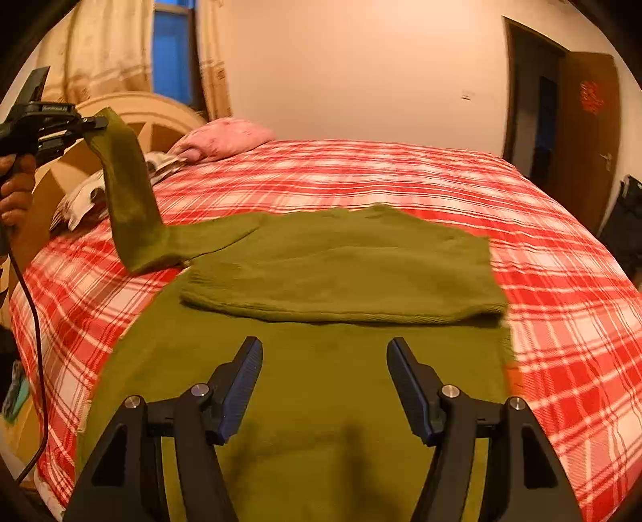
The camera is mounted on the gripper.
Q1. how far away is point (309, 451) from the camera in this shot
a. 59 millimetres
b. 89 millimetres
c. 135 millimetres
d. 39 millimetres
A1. c

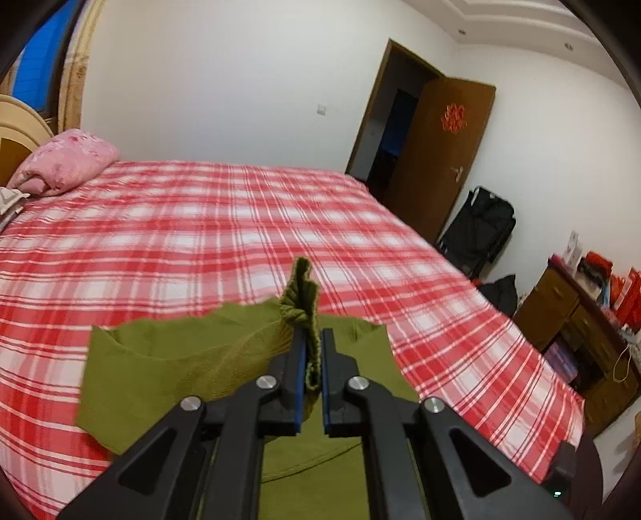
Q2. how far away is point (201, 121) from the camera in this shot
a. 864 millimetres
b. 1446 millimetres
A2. b

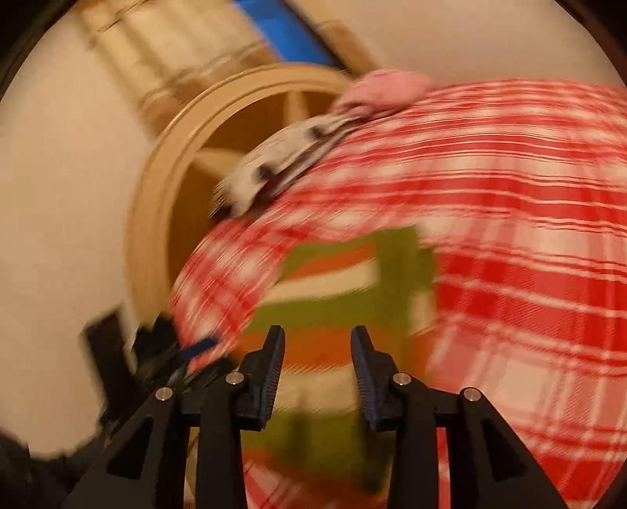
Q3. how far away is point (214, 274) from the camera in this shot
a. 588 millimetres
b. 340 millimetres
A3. a

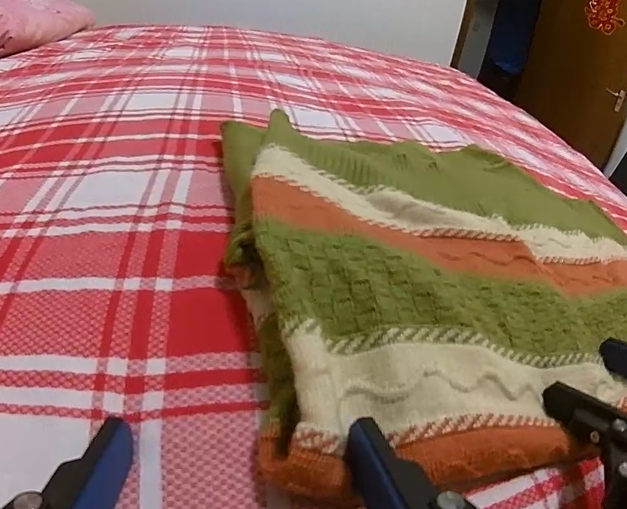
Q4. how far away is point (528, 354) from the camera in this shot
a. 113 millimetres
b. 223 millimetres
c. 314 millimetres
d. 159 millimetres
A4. d

